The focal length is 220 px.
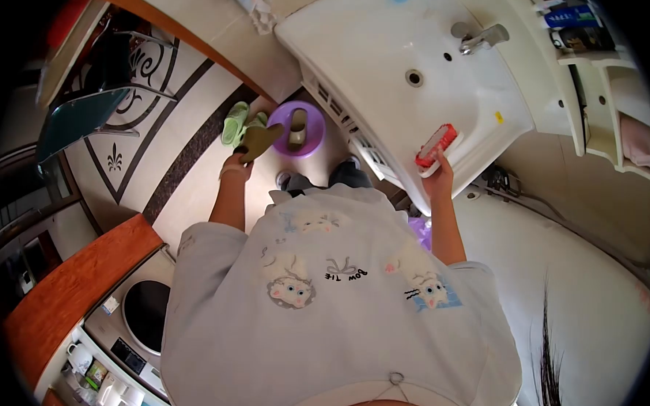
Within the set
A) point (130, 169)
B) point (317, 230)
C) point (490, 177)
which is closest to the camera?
point (317, 230)

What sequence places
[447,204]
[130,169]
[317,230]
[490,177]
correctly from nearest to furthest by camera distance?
1. [317,230]
2. [447,204]
3. [490,177]
4. [130,169]

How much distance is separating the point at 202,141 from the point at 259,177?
0.449m

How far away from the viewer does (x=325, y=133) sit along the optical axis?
3.787 feet

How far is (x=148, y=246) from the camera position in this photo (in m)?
1.166

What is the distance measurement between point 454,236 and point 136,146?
1904 millimetres

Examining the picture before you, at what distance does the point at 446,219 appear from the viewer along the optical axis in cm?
41.3

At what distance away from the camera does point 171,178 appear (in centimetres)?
127.9

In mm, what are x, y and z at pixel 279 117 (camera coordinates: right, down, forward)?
(-239, -450, 1100)

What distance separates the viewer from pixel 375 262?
23.7 cm

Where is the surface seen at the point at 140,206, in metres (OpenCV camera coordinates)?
(-1.431, -0.007, 1.292)

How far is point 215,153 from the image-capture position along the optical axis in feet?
4.062

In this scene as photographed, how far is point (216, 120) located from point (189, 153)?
287 millimetres

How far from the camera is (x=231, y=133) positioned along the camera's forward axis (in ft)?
3.873

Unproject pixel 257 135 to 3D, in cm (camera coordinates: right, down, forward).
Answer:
(-18.4, -18.6, 57.8)

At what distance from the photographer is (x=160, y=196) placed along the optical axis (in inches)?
51.60

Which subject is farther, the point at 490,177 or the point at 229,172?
the point at 490,177

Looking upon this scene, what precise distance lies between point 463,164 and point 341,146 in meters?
0.821

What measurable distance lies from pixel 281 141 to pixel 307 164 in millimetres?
198

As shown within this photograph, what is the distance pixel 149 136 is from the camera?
1164 millimetres

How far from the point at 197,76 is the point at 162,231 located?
1.158 m

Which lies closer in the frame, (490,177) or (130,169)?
(490,177)
